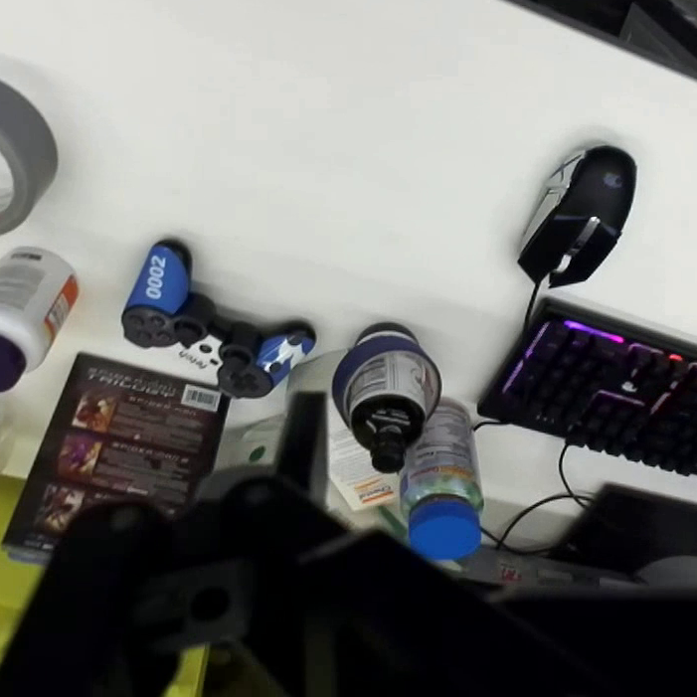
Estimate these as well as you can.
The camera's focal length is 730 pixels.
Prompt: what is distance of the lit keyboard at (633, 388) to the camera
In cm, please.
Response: It's 65.2 centimeters away.

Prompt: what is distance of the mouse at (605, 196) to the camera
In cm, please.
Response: It's 51.3 centimeters away.

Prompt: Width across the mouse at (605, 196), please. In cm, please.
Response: I'd say 6.4 centimeters.

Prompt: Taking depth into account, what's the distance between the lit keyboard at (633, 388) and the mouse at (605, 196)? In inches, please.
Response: Looks like 8.3 inches.

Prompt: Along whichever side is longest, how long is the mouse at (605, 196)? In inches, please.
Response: close to 4.4 inches

